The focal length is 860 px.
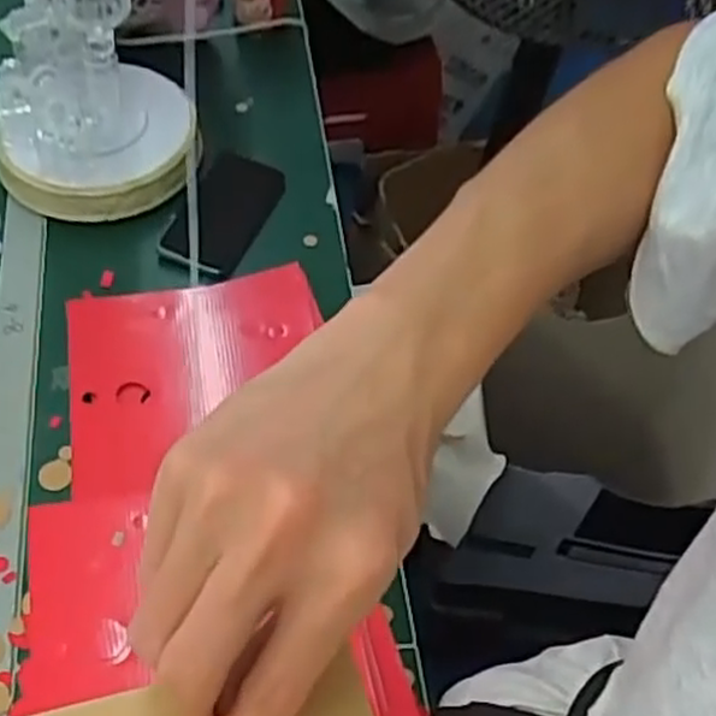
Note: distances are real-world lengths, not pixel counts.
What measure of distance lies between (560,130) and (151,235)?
579 millimetres

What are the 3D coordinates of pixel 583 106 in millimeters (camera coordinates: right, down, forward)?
(87, -98, 389)

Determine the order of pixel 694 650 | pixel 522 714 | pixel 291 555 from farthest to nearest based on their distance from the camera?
1. pixel 522 714
2. pixel 694 650
3. pixel 291 555

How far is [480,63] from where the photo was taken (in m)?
1.870

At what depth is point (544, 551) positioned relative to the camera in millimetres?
1023

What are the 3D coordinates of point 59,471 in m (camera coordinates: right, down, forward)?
(-0.253, 0.096, 0.695)

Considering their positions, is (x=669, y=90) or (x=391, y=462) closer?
(x=391, y=462)

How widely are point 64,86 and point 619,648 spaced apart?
2.602 feet

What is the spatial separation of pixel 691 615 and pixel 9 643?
0.478m

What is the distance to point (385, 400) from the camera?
0.871 ft

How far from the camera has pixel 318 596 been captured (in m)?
0.217

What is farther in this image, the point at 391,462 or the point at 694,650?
the point at 694,650

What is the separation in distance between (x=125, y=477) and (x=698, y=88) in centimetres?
50.0

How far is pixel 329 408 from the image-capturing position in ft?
0.829

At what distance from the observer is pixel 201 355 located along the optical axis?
778 millimetres

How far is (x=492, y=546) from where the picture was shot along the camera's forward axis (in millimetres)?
1021

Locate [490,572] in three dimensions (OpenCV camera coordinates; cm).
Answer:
(15.9, 26.9, 107.8)

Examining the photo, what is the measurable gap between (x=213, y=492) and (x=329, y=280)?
0.655 metres

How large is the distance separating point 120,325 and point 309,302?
18.0cm

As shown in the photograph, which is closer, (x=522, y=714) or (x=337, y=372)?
(x=337, y=372)

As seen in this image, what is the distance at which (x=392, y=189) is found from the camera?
1.433 metres

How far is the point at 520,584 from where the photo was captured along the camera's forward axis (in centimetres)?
109.7

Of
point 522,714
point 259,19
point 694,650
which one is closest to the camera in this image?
point 694,650
